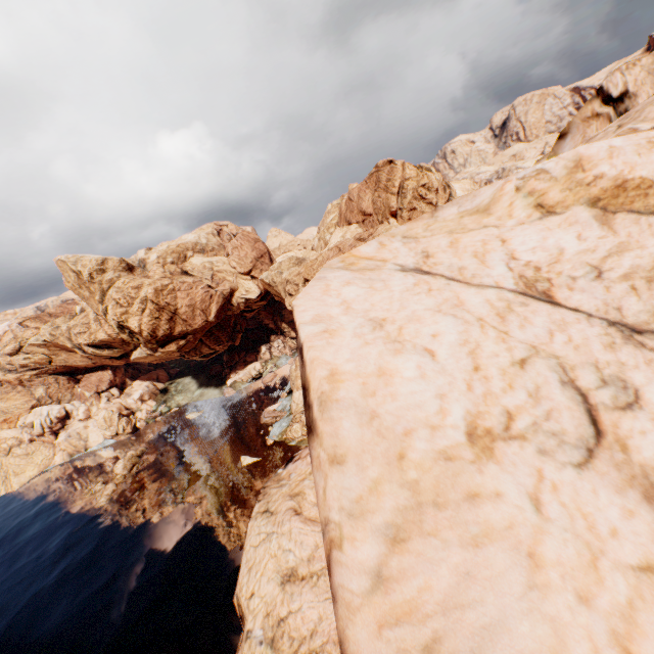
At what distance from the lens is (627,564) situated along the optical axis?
3668 mm

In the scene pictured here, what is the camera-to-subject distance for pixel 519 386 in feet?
17.1

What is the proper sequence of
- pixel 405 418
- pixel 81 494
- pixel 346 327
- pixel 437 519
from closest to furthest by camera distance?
pixel 437 519 → pixel 405 418 → pixel 346 327 → pixel 81 494

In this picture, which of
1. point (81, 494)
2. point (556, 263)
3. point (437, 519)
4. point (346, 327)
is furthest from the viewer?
point (81, 494)

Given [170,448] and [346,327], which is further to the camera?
[170,448]

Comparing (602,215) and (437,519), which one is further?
(602,215)

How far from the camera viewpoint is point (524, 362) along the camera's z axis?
5.50 metres

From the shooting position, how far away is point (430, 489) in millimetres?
4137

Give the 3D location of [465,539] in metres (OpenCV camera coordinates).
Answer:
(1.62, 2.47, 3.81)

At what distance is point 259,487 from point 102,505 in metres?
32.1

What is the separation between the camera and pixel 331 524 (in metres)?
4.28

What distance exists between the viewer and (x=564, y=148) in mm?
14414

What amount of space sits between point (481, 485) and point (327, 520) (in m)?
2.04

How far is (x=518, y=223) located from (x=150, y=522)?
58.9 metres

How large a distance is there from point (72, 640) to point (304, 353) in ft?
165

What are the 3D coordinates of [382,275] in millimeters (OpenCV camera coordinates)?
(1226, -1136, 7199)

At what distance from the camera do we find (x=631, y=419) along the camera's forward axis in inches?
197

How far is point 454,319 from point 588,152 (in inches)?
220

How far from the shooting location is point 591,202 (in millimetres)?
7504

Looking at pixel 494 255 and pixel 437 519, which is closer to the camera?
pixel 437 519

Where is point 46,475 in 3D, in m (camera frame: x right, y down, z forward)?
(-67.39, 35.72, 78.56)

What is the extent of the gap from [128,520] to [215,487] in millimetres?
14196

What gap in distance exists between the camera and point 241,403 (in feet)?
257
